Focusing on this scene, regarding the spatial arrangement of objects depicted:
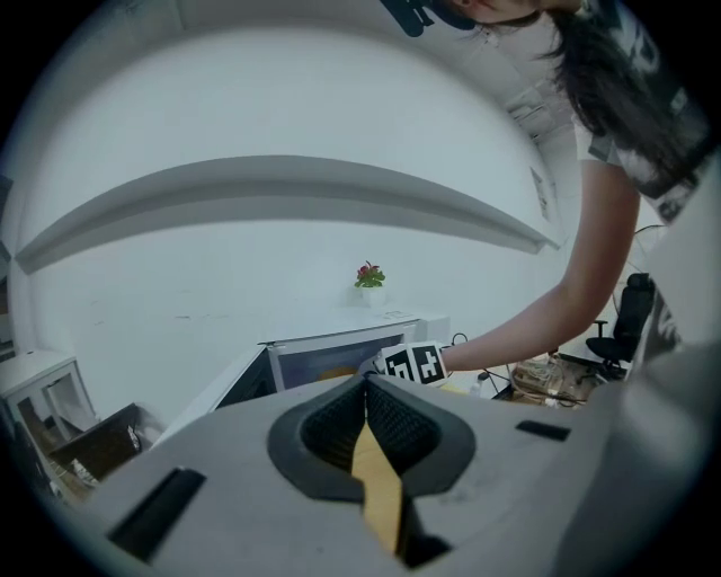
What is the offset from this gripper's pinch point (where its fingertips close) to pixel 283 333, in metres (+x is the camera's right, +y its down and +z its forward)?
(-0.169, 0.039, 0.213)

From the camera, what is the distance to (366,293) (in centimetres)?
59.1

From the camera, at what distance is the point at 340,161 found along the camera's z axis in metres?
0.495

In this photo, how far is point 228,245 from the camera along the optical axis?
524 mm

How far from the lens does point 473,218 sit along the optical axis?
36.62 inches

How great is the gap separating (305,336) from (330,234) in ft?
1.492

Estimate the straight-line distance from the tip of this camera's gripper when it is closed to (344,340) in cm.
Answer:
23.4

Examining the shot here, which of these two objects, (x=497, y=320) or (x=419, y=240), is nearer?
(x=419, y=240)

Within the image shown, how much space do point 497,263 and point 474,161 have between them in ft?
2.291

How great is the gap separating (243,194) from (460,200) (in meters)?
0.989

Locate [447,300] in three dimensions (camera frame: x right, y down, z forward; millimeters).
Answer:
(459, 67, 854)

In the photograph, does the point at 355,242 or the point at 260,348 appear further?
the point at 355,242

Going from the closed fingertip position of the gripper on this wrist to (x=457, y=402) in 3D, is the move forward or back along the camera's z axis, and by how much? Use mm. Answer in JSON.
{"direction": "back", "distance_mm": 52}

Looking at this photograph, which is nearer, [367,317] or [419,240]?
[367,317]

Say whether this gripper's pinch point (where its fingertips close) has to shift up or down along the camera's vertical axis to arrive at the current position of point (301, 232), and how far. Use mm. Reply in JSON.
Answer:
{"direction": "up", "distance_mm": 264}

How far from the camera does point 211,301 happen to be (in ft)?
1.662

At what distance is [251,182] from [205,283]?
425 millimetres

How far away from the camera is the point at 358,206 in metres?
0.682

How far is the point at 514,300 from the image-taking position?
1130mm

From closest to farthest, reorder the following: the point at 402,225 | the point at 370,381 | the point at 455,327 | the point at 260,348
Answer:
1. the point at 370,381
2. the point at 260,348
3. the point at 402,225
4. the point at 455,327

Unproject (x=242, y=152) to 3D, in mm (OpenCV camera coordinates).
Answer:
(-375, -425, 382)

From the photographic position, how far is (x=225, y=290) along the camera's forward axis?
0.526 meters

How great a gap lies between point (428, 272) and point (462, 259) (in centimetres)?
27.6

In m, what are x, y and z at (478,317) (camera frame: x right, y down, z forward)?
(0.737, 0.187, 0.951)

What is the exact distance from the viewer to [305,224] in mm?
615

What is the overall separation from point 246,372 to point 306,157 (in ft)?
1.959

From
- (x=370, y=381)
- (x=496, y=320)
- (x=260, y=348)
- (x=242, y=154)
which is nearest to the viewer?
(x=370, y=381)
